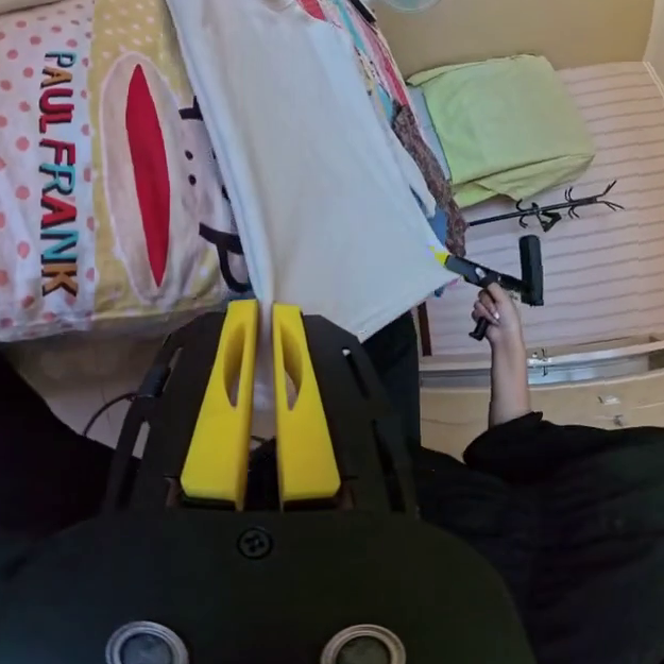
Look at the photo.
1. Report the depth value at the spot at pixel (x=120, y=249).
14.5cm from the camera.
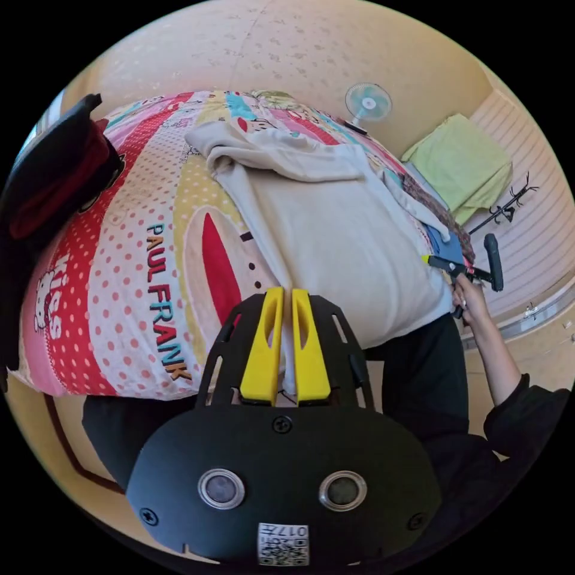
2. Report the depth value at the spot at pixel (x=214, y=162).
19.4cm from the camera.
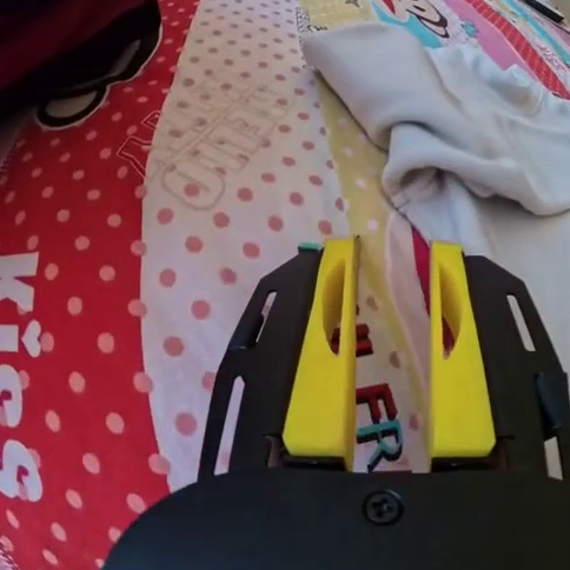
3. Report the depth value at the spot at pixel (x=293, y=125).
20.6cm from the camera.
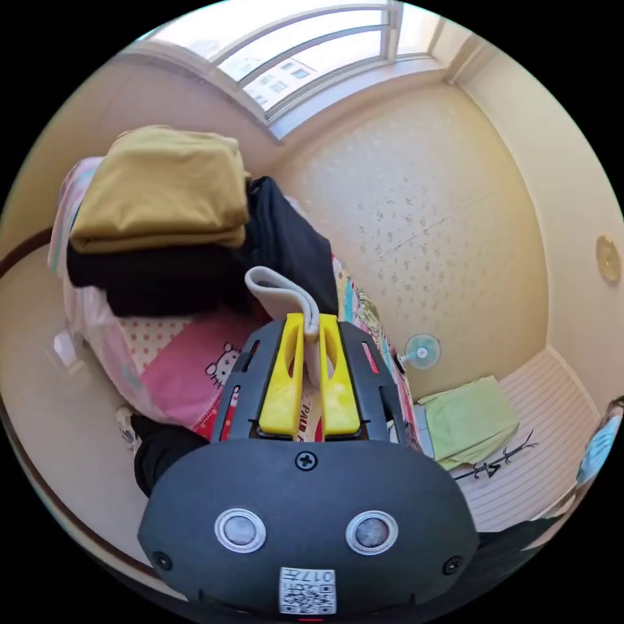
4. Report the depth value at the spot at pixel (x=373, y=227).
145.2cm from the camera.
